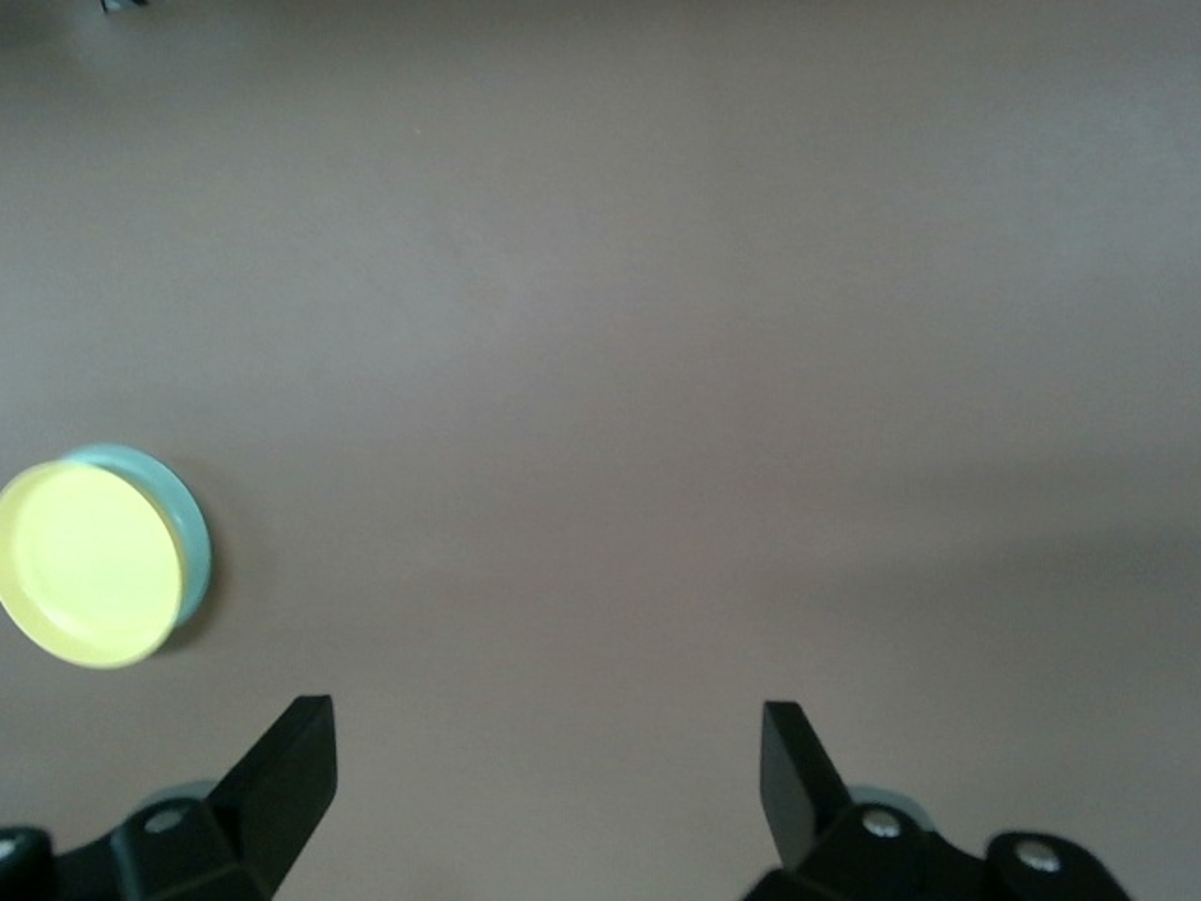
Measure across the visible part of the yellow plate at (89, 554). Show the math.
Real span ≈ 18.5 cm
Opposite edges: (91, 466), (91, 665)
Span in pixels = 665 - 466 = 199 px
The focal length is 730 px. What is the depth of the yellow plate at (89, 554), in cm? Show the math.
Distance from the camera = focal length * real span / span in pixels = 730 * 18.5 / 199 = 67.9 cm
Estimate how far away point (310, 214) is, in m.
0.598
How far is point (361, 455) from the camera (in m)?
0.623
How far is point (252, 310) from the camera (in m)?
0.618
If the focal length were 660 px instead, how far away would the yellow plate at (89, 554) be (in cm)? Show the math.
Distance from the camera = focal length * real span / span in pixels = 660 * 18.5 / 199 = 61.4 cm
